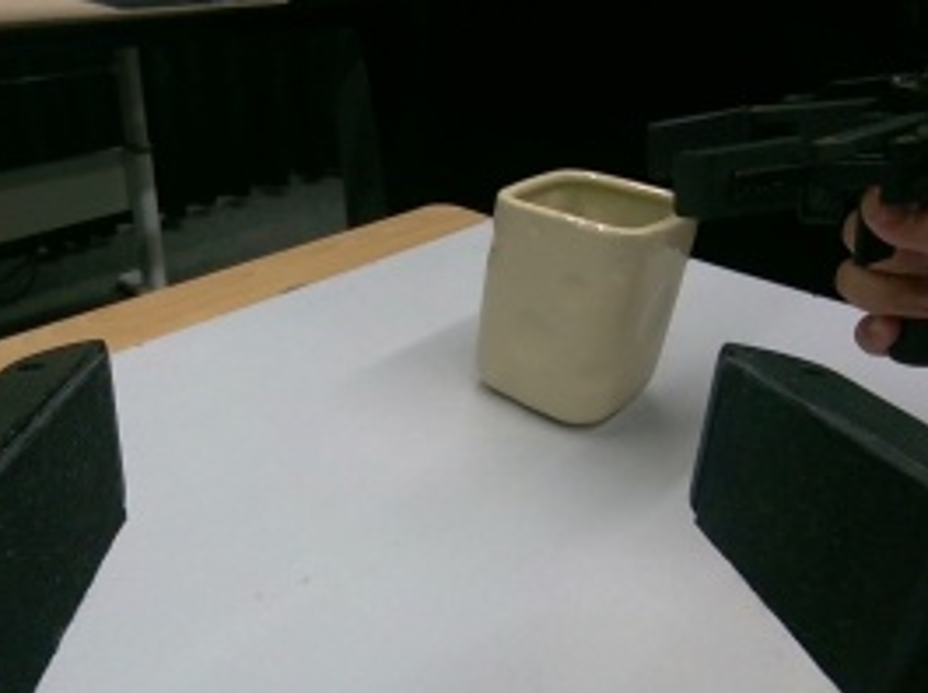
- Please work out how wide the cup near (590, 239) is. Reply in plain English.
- The estimated width of the cup near (590, 239) is 8.8 centimeters.
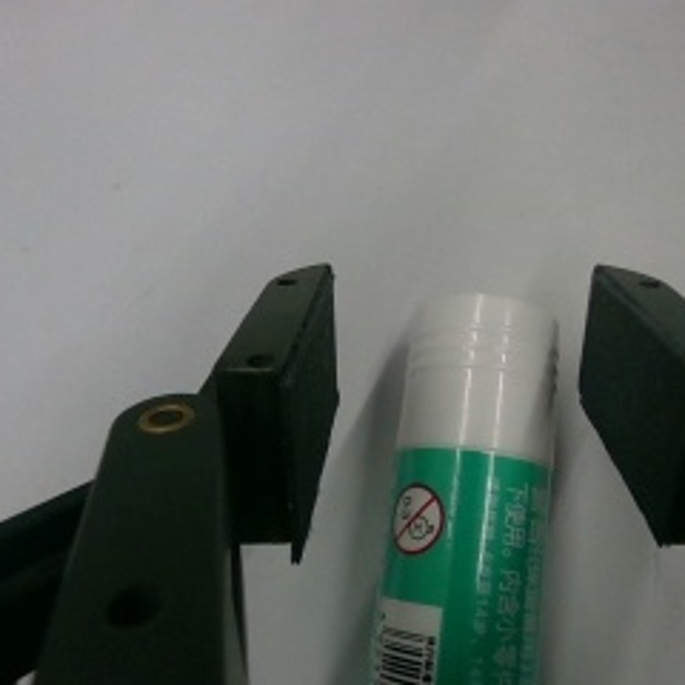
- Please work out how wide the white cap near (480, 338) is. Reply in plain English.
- The estimated width of the white cap near (480, 338) is 2.4 centimeters.
